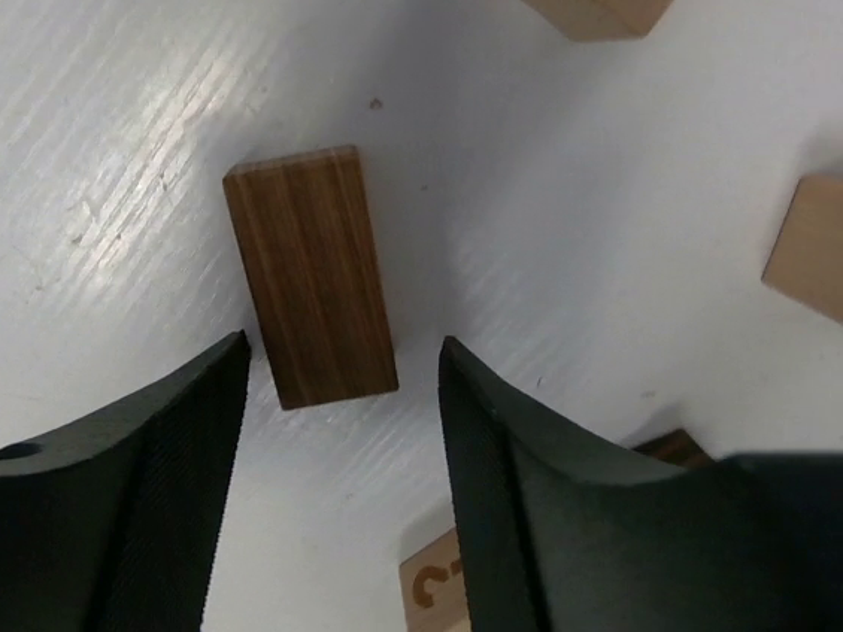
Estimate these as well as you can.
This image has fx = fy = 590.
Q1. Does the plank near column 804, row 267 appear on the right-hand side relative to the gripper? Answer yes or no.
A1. yes

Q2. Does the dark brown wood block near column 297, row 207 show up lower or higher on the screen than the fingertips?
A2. The dark brown wood block near column 297, row 207 is higher in the image.

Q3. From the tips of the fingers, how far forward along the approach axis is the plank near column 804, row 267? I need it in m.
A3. That'd be 0.013m.

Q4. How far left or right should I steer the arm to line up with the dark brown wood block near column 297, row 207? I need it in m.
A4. My estimate is 0.009m left.

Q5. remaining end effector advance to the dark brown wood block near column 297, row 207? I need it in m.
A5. About 0.011m along the axis.

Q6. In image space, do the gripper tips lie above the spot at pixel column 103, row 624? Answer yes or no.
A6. Yes.

